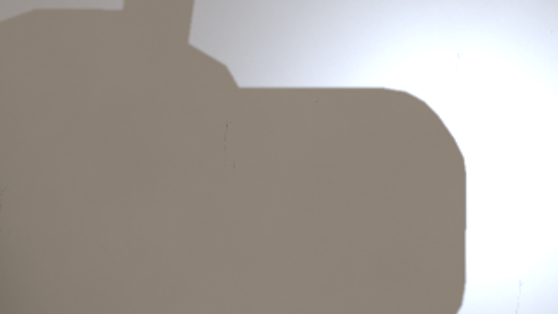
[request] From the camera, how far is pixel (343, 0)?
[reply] 21.8 centimetres
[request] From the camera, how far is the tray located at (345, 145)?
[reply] 22.2 centimetres
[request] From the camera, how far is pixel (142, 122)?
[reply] 22.8 centimetres
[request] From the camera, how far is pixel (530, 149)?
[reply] 21.7 centimetres
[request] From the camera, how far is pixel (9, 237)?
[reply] 23.6 centimetres
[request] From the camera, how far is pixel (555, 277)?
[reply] 22.1 centimetres
